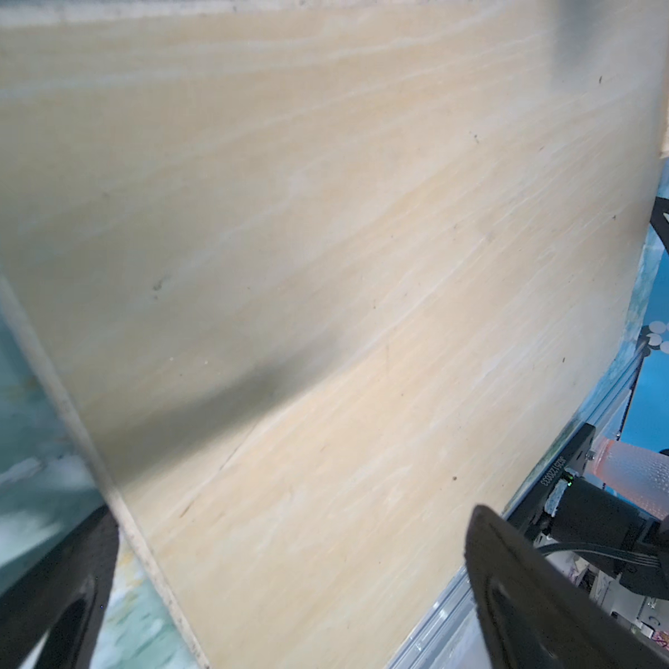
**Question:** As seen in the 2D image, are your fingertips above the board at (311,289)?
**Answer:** no

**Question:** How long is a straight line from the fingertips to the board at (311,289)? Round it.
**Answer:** 6 cm

